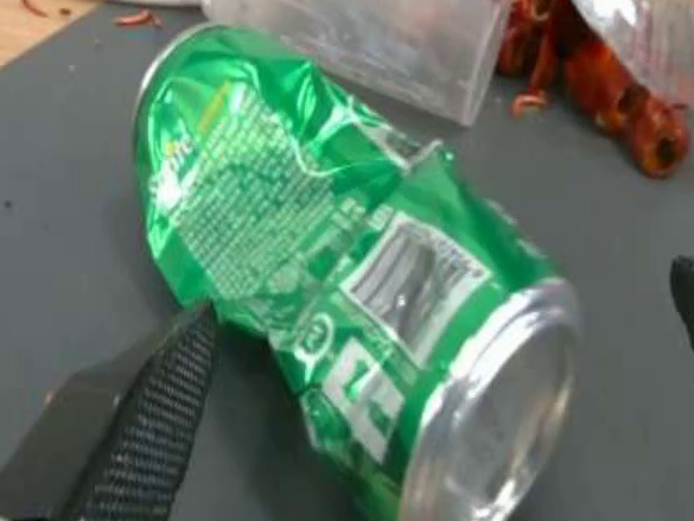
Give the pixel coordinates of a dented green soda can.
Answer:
(347, 281)

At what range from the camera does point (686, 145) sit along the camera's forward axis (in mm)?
270

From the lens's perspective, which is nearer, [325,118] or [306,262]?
[306,262]

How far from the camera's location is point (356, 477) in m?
0.115

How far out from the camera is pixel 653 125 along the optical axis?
0.887 ft

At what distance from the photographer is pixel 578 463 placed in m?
0.155

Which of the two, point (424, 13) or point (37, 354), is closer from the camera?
point (37, 354)

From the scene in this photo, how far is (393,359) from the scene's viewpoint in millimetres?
114

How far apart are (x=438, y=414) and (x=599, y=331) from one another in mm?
113

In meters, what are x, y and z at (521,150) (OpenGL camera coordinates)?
(0.087, 0.041, -0.279)

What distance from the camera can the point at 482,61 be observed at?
0.263 metres

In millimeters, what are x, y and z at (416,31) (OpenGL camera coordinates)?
(33, 78, -261)

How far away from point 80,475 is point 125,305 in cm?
10.6

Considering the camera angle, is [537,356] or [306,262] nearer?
[537,356]

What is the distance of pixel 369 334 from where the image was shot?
0.119 m

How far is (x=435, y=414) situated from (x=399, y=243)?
0.113 feet

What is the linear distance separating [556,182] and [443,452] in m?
0.182

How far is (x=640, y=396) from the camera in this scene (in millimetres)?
173
